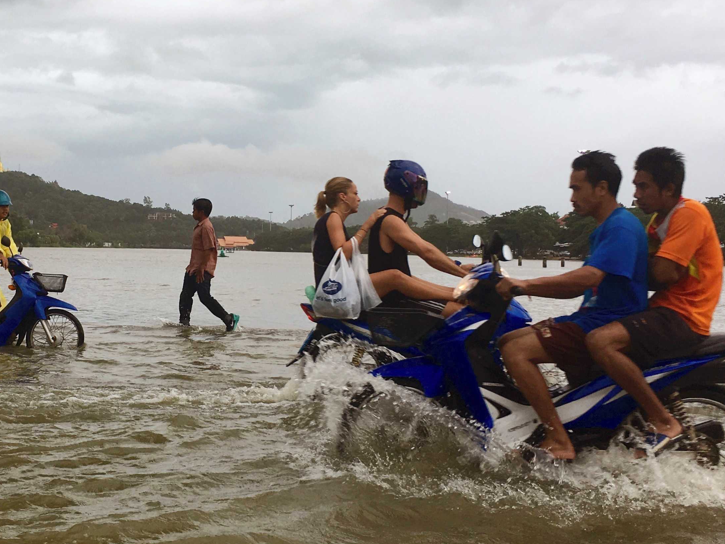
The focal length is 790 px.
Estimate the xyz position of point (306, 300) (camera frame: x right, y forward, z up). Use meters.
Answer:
(-1.50, 21.24, -0.78)

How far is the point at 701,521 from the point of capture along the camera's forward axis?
4200 mm

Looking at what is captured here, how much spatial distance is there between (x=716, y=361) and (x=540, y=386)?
39.0 inches

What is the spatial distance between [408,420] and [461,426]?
1.74ft

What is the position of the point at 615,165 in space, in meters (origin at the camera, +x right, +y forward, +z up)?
(1.45, 4.58, 0.60)

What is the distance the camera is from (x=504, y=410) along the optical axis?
186 inches

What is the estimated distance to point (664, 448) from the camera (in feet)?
14.9

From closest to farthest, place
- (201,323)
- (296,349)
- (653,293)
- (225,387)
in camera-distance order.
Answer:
1. (653,293)
2. (225,387)
3. (296,349)
4. (201,323)

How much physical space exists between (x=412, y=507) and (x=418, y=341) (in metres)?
1.06

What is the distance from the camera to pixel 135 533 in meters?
3.65

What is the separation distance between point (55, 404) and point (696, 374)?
5.05 m

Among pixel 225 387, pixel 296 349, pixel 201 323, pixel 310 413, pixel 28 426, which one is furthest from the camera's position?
pixel 201 323

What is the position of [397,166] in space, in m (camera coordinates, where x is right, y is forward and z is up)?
(0.24, 5.43, 0.72)

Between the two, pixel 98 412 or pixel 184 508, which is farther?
pixel 98 412

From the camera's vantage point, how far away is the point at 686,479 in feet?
15.3

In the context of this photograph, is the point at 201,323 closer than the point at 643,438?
No

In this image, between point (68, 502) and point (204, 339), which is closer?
point (68, 502)

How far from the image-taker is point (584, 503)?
444cm

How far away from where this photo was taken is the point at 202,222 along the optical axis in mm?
13510

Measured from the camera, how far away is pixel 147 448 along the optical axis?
17.6ft

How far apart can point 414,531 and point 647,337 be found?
1.64 metres

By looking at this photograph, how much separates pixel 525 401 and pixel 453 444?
2.52 ft

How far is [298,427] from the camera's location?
636 cm
